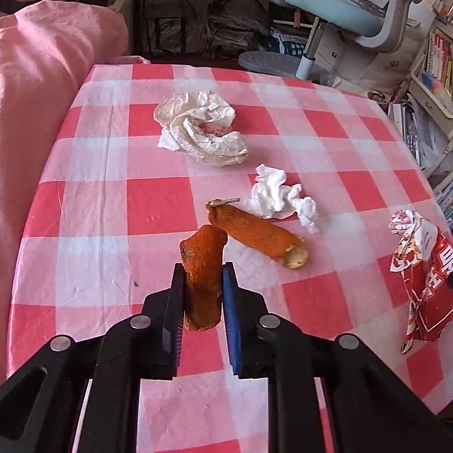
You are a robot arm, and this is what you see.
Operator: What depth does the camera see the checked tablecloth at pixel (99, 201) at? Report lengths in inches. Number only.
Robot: 8.2
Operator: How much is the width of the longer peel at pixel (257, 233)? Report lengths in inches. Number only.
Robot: 1.0
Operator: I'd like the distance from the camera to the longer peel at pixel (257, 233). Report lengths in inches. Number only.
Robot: 7.7
